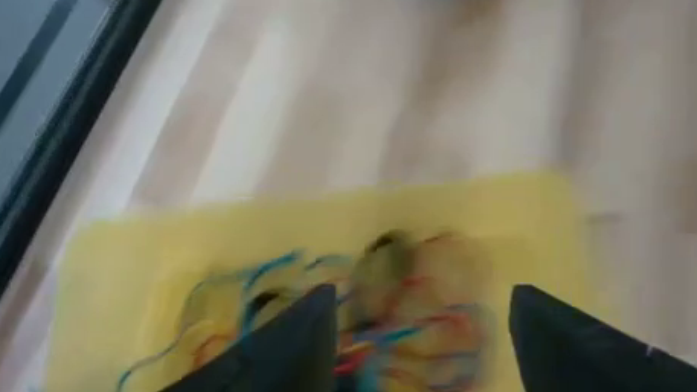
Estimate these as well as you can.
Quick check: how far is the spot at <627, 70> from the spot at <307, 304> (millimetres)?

It comes to 324 millimeters.

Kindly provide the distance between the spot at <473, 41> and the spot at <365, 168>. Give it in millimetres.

My estimate is 126 millimeters.

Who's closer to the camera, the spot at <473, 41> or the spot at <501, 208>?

I'd say the spot at <501, 208>.

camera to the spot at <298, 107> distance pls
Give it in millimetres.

The camera is 358 millimeters from the spot at <298, 107>.

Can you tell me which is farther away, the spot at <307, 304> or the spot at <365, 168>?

The spot at <365, 168> sits farther back.

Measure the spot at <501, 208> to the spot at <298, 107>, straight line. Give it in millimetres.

Looks like 158 millimeters.

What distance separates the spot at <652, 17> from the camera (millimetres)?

The spot at <652, 17> sits about 342 millimeters away.

